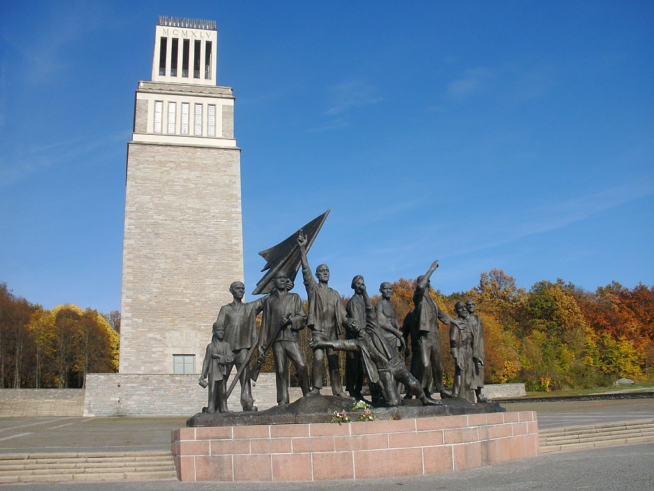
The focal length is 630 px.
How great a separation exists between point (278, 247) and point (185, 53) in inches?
1185

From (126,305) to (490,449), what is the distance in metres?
25.5

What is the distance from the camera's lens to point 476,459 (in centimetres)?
894

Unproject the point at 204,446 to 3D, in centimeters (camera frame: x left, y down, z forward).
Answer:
(168, 277, 866)

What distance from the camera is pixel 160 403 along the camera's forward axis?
2875 centimetres

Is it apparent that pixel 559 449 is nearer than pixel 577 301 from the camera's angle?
Yes

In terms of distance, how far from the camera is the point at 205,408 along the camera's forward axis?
10375 millimetres

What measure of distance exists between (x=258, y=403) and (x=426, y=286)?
20979 millimetres

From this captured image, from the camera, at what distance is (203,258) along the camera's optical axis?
109 feet

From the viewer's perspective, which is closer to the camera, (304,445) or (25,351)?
(304,445)

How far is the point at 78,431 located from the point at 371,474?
13180 millimetres

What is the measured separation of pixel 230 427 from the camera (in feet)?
28.3

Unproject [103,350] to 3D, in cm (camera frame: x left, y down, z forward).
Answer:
(1864, 869, 5238)

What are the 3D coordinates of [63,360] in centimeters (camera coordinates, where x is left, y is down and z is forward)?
(2074, 908, 4953)

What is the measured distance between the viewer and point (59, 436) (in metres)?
16.1

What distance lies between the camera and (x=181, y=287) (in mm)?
32469

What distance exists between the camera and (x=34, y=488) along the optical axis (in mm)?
8477

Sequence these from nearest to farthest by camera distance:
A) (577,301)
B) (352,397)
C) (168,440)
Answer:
(352,397), (168,440), (577,301)

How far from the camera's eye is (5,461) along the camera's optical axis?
9.74 m

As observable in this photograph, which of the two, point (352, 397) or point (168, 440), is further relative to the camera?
point (168, 440)

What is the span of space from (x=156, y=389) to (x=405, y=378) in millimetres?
21856

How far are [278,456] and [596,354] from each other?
4007cm

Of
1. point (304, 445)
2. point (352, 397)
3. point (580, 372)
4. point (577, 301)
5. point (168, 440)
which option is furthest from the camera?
point (577, 301)
